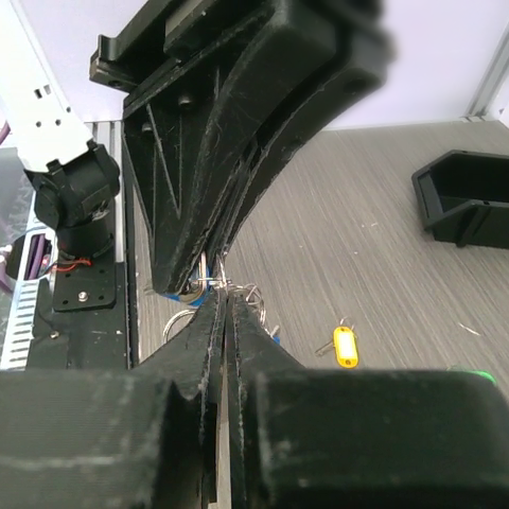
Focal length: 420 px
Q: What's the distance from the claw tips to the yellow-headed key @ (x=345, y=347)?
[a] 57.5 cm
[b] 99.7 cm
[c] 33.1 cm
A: c
